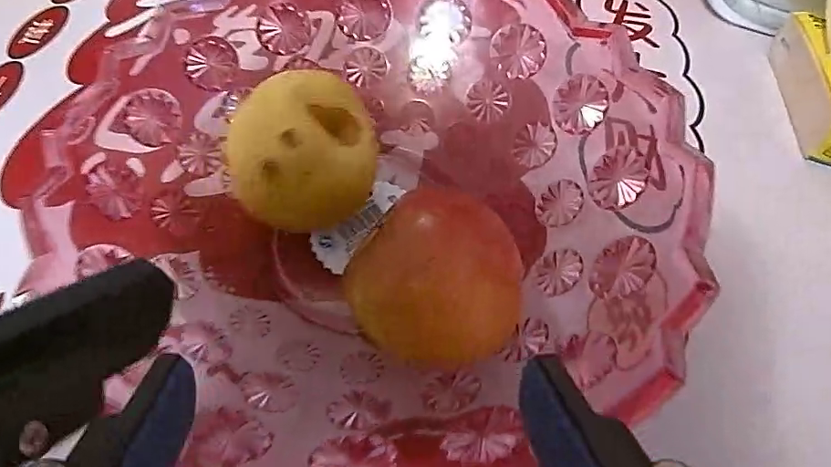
Input: Horizontally speaking, is the apple between the yellow pear and the right edge of the image?
Output: yes
Input: If someone looks at a mirrored copy of this photo, which side, left or right, should they search for the fruit plate seen at (x=629, y=171)?
Output: left
Input: Suppose the picture is drawn on a screen starting at its bottom row. Which shows up first, the yellow pear or the apple?
Output: the apple
Input: To widen the gap between the yellow pear and the apple, which way in the picture should the yellow pear be slid, right or left?
Output: left
